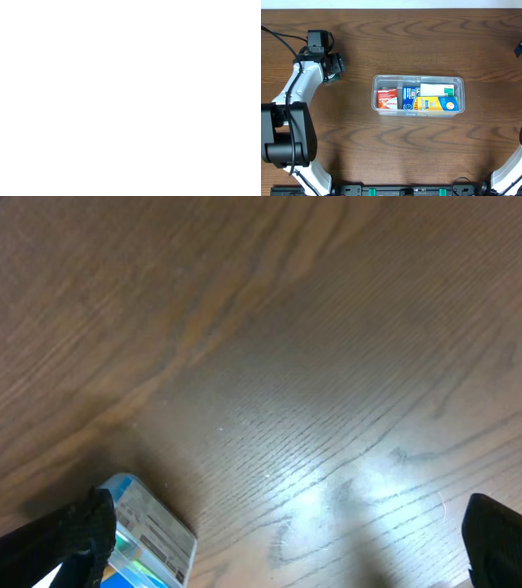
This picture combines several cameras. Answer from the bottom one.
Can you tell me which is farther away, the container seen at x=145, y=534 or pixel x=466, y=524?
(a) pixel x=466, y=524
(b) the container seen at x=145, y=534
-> b
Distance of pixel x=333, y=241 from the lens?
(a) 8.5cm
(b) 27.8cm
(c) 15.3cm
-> b
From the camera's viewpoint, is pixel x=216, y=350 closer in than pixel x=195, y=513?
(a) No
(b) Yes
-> b
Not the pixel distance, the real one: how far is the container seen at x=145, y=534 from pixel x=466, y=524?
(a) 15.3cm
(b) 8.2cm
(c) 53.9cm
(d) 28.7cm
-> d
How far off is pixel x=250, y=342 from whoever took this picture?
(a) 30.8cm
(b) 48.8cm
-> a
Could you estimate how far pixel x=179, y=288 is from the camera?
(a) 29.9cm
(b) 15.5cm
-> a
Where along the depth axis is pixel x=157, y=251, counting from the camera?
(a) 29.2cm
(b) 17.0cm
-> a
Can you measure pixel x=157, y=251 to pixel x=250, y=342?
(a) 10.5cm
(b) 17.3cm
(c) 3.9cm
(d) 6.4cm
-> a
